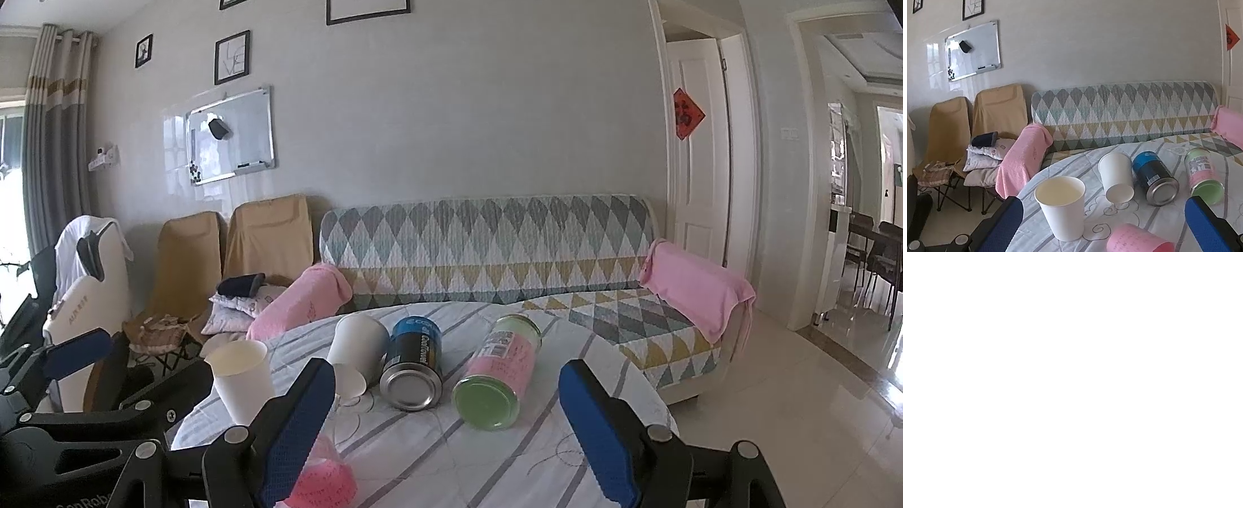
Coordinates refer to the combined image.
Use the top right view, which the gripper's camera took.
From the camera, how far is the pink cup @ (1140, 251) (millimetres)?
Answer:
190 millimetres or so.
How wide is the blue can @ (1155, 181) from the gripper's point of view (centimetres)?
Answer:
I'd put it at 5.8 centimetres.
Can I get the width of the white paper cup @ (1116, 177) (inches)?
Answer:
2.4 inches
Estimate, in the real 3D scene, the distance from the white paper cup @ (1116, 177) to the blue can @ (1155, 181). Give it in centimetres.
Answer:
Looks like 7.0 centimetres.
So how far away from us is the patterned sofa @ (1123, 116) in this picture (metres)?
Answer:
Approximately 1.435 metres.
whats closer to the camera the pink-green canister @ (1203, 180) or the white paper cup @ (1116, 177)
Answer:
The closer one is the pink-green canister.
